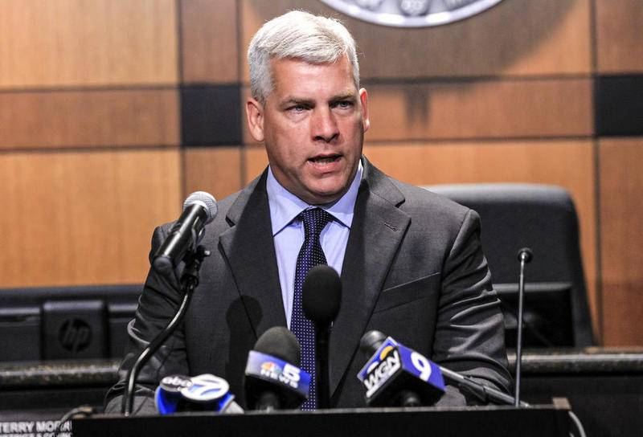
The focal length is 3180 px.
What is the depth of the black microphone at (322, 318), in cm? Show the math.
Opposite edges: (322, 264), (322, 408)
Real size parallel to the image plane: about 17.6 cm
Size in the image = 408 - 264 = 144 px
Distance = focal length * real size / size in the image = 3180 * 17.6 / 144 = 388.7 cm
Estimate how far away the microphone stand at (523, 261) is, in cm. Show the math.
Opposite edges: (524, 248), (520, 406)
Real size parallel to the image plane: about 20.5 cm
Size in the image = sqrt((524 - 520)^2 + (406 - 248)^2) = 158 px
Distance = focal length * real size / size in the image = 3180 * 20.5 / 158 = 412.6 cm
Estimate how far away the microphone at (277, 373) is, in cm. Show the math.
Opposite edges: (276, 326), (276, 410)
Real size parallel to the image plane: about 10.1 cm
Size in the image = 410 - 326 = 84 px
Distance = focal length * real size / size in the image = 3180 * 10.1 / 84 = 382.4 cm
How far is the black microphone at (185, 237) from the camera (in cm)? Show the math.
Opposite edges: (208, 192), (162, 274)
Real size parallel to the image plane: about 11.6 cm
Size in the image = sqrt((208 - 162)^2 + (274 - 192)^2) = 94 px
Distance = focal length * real size / size in the image = 3180 * 11.6 / 94 = 392.4 cm
